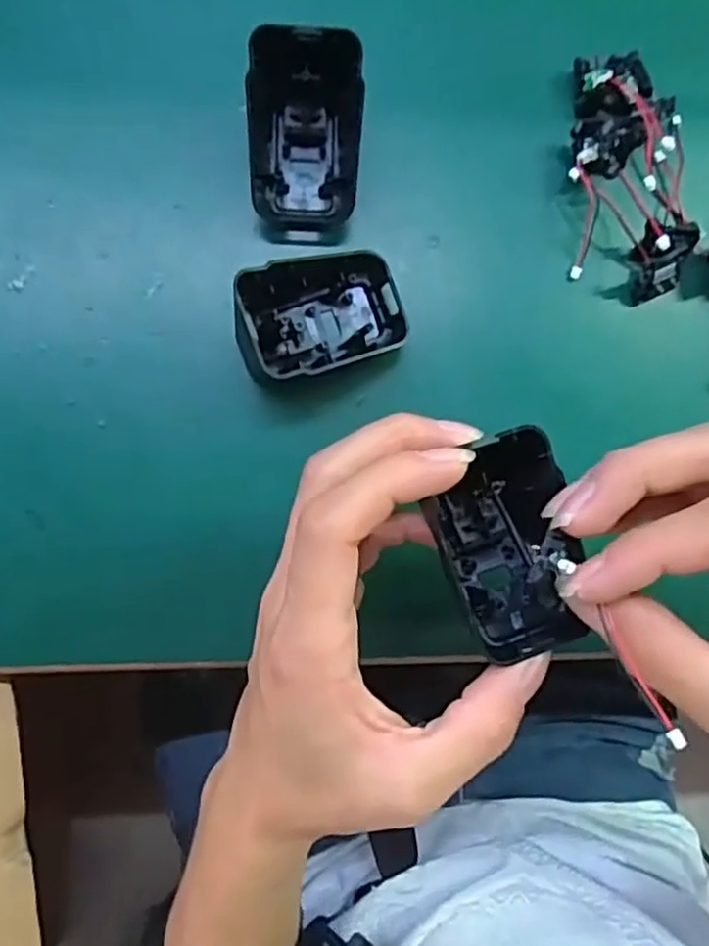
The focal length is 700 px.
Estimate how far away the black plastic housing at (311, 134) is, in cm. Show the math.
Opposite edges: (304, 27), (304, 241)
Real size ≈ 8.7 cm
Apparent size = 241 - 27 = 214 px
Distance = focal length · real size / apparent size = 700 · 8.7 / 214 = 28.5 cm
